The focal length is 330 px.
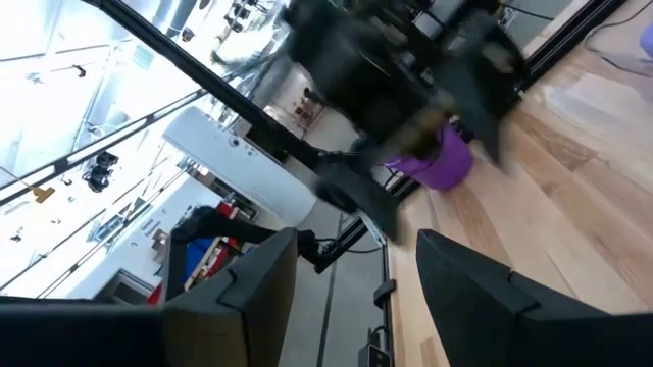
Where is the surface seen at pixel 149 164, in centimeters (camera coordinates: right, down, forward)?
(-272.9, -32.3, 507.2)

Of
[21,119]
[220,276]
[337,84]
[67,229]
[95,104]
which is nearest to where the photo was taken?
[220,276]

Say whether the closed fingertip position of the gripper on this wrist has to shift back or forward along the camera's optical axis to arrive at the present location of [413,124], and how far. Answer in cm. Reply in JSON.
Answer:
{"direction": "forward", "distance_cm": 14.8}

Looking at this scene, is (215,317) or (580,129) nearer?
(215,317)

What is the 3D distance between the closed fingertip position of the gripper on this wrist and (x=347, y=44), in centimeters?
17.2

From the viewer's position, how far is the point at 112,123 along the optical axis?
12.855 ft

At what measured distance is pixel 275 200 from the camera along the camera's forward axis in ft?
15.606

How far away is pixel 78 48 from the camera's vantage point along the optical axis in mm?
3196

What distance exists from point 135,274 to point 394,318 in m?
5.265

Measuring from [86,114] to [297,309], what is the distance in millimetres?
3222

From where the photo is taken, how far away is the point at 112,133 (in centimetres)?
331.9

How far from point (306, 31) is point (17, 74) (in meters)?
3.616

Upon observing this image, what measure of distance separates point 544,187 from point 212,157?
14.640 feet

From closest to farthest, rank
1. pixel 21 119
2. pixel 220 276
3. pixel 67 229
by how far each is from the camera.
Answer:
pixel 220 276
pixel 21 119
pixel 67 229

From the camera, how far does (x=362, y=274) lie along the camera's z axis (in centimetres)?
263.2

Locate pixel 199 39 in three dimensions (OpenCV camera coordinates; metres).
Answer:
(-1.695, -1.939, 4.375)

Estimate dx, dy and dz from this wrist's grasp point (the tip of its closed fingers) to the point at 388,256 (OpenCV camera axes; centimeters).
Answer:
(12.4, 13.8, 62.7)

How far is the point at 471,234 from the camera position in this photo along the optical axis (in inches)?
21.84

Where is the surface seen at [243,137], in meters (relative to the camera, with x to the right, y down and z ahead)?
(-1.207, -0.696, 4.764)

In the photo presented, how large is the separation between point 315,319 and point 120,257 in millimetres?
3506

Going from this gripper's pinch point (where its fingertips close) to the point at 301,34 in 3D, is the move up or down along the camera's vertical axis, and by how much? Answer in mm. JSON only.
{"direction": "up", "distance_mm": 142}

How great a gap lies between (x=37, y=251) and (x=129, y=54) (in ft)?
9.180

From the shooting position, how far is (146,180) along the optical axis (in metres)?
5.051

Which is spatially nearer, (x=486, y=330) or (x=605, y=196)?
(x=486, y=330)

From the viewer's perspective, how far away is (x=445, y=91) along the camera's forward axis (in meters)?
0.240

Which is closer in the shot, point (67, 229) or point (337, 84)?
point (337, 84)

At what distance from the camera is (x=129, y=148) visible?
477.9 centimetres
